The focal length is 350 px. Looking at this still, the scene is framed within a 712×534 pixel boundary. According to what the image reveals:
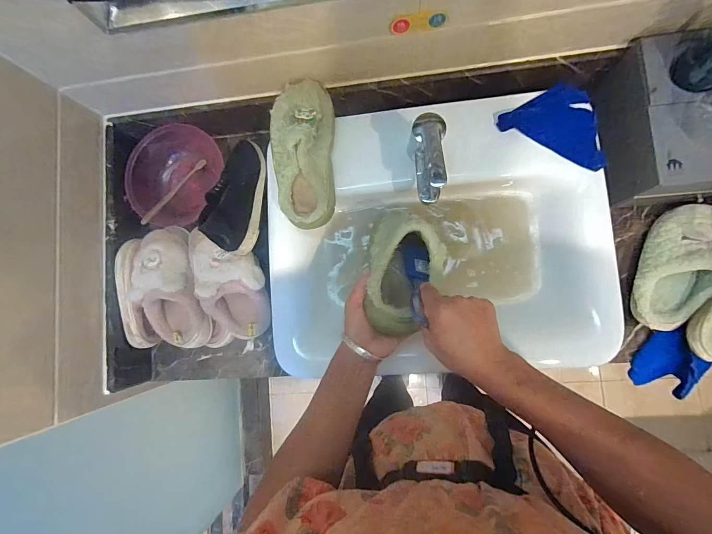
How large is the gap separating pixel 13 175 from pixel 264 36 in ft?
1.331

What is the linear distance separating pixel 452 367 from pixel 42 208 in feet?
2.063

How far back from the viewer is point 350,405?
1.382 feet

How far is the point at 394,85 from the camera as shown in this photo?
0.602 meters

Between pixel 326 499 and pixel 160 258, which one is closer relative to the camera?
pixel 326 499

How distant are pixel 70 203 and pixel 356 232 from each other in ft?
1.565

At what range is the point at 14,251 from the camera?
0.485m

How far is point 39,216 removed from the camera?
0.525 meters

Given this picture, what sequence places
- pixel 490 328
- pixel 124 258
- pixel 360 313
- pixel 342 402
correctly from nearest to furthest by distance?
1. pixel 490 328
2. pixel 342 402
3. pixel 360 313
4. pixel 124 258

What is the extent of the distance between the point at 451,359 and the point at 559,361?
27.2 cm

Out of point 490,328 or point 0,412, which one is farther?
point 0,412

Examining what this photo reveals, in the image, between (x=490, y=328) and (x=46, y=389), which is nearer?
(x=490, y=328)

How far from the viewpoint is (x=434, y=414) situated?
0.437 metres

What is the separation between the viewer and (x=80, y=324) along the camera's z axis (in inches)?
22.37

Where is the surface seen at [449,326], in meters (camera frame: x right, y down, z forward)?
(0.098, 0.062, 0.366)

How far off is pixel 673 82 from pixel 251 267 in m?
0.692

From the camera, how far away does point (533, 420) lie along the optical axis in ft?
1.054

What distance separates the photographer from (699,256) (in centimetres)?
53.6

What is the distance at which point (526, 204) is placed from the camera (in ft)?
1.911

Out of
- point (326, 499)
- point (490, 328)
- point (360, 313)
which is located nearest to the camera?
point (326, 499)

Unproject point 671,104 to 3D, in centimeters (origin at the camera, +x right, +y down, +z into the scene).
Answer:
(44.5, -22.9, 49.4)

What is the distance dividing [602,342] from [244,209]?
572 mm

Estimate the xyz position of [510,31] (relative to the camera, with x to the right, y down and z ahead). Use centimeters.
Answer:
(22.2, -33.8, 50.2)
